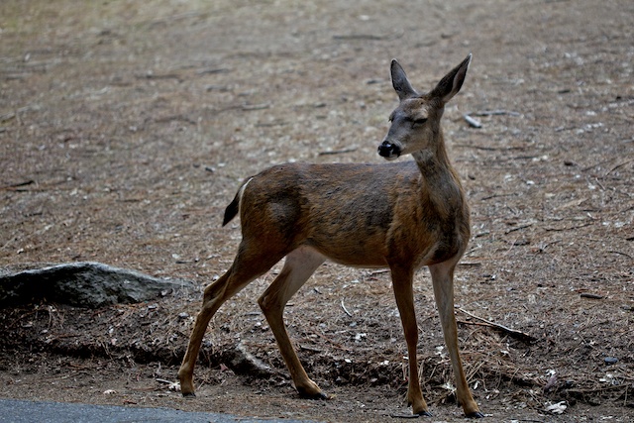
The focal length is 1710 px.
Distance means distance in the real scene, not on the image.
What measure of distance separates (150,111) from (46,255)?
8.91 metres

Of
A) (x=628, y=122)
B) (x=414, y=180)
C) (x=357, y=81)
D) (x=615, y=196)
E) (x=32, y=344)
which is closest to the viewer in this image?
(x=414, y=180)

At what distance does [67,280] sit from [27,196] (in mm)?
6085

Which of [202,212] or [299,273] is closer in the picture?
[299,273]

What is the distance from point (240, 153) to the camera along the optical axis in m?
22.1

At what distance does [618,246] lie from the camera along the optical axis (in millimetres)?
14891

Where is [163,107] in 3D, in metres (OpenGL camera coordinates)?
(-2.34, 1.59, -26.09)

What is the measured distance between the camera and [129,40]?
109ft

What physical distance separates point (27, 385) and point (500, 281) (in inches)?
161

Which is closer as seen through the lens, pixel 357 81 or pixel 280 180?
pixel 280 180

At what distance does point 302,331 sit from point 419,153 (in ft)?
9.81

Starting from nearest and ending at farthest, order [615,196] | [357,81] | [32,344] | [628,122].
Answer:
[32,344], [615,196], [628,122], [357,81]

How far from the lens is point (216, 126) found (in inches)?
951

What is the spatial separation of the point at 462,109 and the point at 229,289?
11.4m

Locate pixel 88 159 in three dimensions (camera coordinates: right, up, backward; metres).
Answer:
(-3.04, 0.69, -22.77)

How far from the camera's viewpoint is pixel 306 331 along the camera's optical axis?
44.6 ft

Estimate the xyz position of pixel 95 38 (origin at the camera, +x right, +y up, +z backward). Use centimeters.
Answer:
(-442, 346, -3416)

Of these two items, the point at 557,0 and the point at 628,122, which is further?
the point at 557,0

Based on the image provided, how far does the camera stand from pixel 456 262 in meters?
11.3

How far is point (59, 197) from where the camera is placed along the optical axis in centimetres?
2045

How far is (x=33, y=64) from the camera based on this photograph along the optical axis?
31828mm

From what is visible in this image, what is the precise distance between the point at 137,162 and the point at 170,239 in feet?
15.7

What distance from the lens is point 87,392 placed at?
12.5 meters
